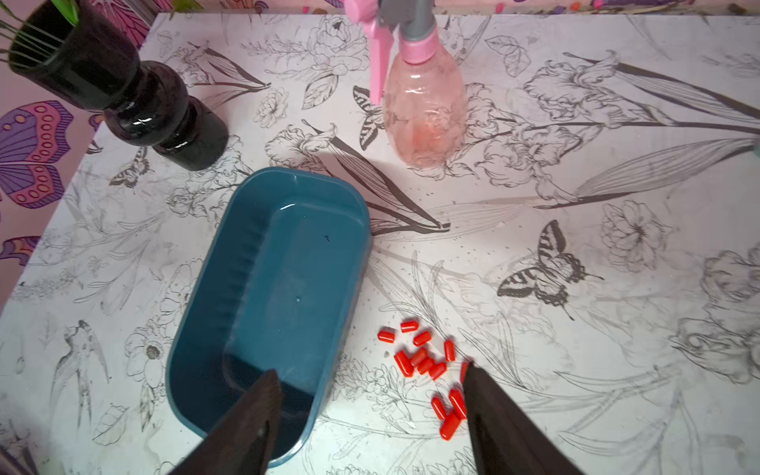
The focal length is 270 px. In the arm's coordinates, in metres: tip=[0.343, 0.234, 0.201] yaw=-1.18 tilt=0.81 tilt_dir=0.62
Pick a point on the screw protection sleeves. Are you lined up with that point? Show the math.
Screw protection sleeves: at (426, 364)
Going straight down, the gripper lands at: (417, 348)
Gap right in the image ~ 0.007 m
Gap up in the image ~ -0.014 m
Image right, in the arm's axes = (cos(yaw), sin(yaw)) = (cos(-1.18), sin(-1.18)) = (0.381, -0.925)
Image up, in the arm's axes = (-sin(yaw), cos(yaw)) = (0.925, 0.381)
Move = gap right * image right + gap up * image up = 0.007 * (0.381, -0.925) + (-0.014) * (0.925, 0.381) = (-0.010, -0.012) m
Target = tip + move = (0.343, 0.234) + (-0.010, -0.012) = (0.333, 0.222) m
Length of the move = sqrt((-0.010)**2 + (-0.012)**2) = 0.016 m
Lined up (within 0.02 m)? 0.016 < 0.02, so yes
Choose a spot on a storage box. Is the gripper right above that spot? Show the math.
Storage box: at (288, 266)
Going straight down, the gripper lands at: (417, 348)
Gap right in the image ~ -0.155 m
Gap up in the image ~ 0.084 m
Image right, in the arm's axes = (cos(yaw), sin(yaw)) = (cos(-1.18), sin(-1.18)) = (0.381, -0.925)
Image up, in the arm's axes = (-sin(yaw), cos(yaw)) = (0.925, 0.381)
Move = gap right * image right + gap up * image up = -0.155 * (0.381, -0.925) + 0.084 * (0.925, 0.381) = (0.019, 0.175) m
Target = tip + move = (0.343, 0.234) + (0.019, 0.175) = (0.362, 0.409) m
Length of the move = sqrt(0.019**2 + 0.175**2) = 0.176 m
Lined up (within 0.02 m)? 0.176 >= 0.02, so no
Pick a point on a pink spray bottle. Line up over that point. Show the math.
Pink spray bottle: at (424, 115)
Going straight down, the gripper lands at: (417, 348)
Gap right in the image ~ 0.021 m
Gap up in the image ~ 0.192 m
Image right, in the arm's axes = (cos(yaw), sin(yaw)) = (cos(-1.18), sin(-1.18)) = (0.381, -0.925)
Image up, in the arm's axes = (-sin(yaw), cos(yaw)) = (0.925, 0.381)
Move = gap right * image right + gap up * image up = 0.021 * (0.381, -0.925) + 0.192 * (0.925, 0.381) = (0.186, 0.054) m
Target = tip + move = (0.343, 0.234) + (0.186, 0.054) = (0.529, 0.288) m
Length of the move = sqrt(0.186**2 + 0.054**2) = 0.194 m
Lined up to begin with (within 0.02 m)? 0.194 >= 0.02, so no
